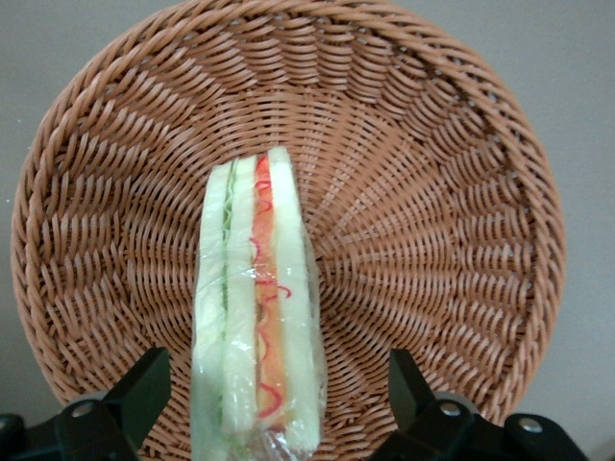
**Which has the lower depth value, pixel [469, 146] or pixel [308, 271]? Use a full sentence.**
Measured from the camera, the closer of pixel [469, 146] and pixel [308, 271] is pixel [308, 271].

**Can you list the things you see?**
I see a wrapped sandwich, a round brown wicker basket, a grey surface and two black gripper fingers.

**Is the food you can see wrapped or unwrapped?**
It is wrapped in clear plastic.

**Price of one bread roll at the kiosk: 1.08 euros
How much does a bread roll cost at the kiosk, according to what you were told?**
A bread roll costs 1.08 euros at the kiosk.

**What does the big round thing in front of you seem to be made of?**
Woven wicker

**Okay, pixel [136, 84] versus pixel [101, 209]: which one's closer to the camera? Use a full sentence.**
Comparing pixel [136, 84] and pixel [101, 209], the smaller distance from the camera belongs to pixel [136, 84].

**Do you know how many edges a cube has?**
Twelve edges

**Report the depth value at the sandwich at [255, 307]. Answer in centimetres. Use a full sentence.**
The depth of the sandwich at [255, 307] is 15.6 cm.

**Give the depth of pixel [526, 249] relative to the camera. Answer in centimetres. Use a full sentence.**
Pixel [526, 249] lies at roughly 19.8 cm from the camera.

